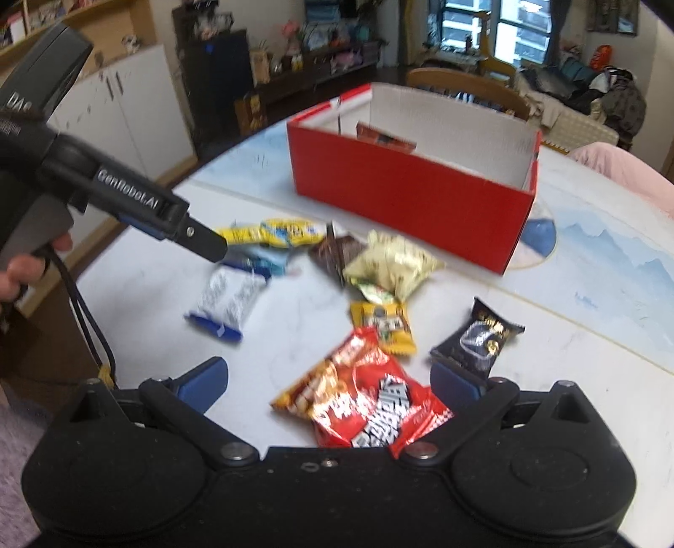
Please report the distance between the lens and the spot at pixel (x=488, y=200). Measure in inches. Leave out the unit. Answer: 10
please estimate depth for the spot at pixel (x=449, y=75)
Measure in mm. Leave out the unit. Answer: 852
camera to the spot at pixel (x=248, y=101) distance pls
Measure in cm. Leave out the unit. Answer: 210
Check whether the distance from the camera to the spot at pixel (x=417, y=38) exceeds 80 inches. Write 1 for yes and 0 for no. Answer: 1
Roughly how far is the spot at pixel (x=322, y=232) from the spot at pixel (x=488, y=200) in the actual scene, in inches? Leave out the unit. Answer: 7
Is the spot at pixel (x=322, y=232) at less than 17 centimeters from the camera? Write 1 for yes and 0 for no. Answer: 0
